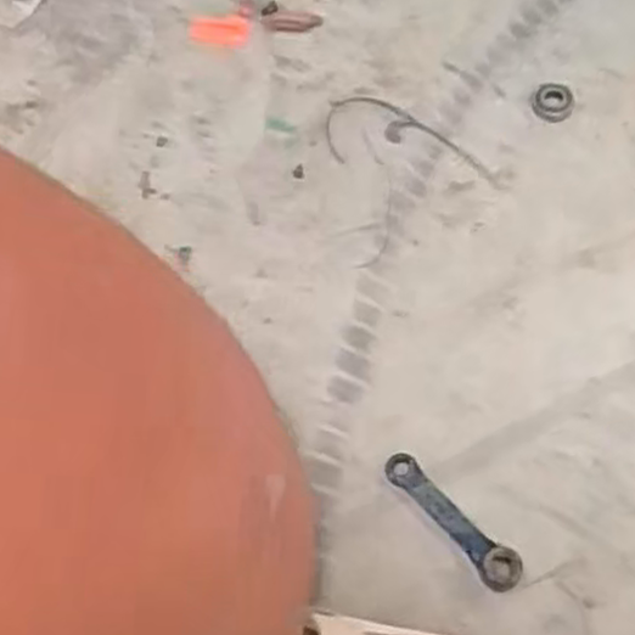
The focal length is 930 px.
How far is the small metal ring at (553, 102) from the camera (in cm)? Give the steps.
Opposite edges: (530, 102), (574, 102)
Physical span across the line of sight ≈ 3.8 cm
Span in pixels = 574 - 530 = 44 px
Depth = focal length · physical span / span in pixels = 930 · 3.8 / 44 = 80.3 cm
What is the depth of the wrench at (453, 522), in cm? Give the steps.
Opposite edges: (389, 457), (517, 585)
Physical span across the line of sight ≈ 12.8 cm
Span in pixels = √((517 - 389)² + (585 - 457)²) = 181 px
Depth = focal length · physical span / span in pixels = 930 · 12.8 / 181 = 65.8 cm
